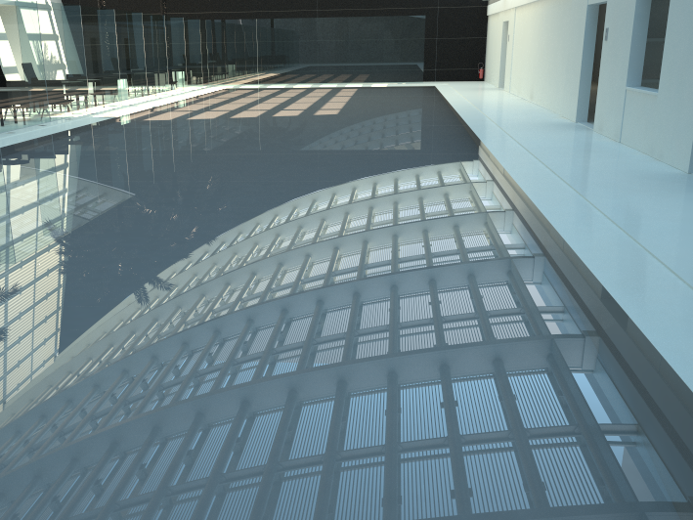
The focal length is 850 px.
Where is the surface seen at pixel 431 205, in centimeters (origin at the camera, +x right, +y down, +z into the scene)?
(92, -57, 952)

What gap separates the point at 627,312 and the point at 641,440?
6.57 ft

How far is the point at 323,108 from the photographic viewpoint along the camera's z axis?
79.2ft

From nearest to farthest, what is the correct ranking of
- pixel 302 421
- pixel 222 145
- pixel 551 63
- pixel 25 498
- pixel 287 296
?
pixel 25 498, pixel 302 421, pixel 287 296, pixel 222 145, pixel 551 63

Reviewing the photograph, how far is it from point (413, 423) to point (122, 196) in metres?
7.10

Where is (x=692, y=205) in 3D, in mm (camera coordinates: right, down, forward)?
(3554, -530, 9189)

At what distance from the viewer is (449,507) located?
10.5 ft

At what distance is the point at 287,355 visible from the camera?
4.85m

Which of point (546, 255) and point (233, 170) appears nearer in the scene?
point (546, 255)

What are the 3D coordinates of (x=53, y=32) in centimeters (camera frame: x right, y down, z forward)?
(-698, -536, 2071)

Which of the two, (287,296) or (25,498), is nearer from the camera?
(25,498)

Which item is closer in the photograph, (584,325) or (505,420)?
(505,420)

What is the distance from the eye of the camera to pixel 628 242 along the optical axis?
758 centimetres

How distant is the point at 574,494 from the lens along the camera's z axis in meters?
3.32

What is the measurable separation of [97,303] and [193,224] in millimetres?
2798

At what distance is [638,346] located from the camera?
5.03m

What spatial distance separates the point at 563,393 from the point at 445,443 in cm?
88

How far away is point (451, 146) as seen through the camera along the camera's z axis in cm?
1509

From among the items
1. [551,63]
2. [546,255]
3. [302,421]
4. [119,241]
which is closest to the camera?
[302,421]

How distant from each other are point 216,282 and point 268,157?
7561mm

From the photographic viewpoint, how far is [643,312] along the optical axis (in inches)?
223

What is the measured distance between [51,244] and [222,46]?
31.4m

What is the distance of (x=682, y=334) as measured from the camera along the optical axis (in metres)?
5.21
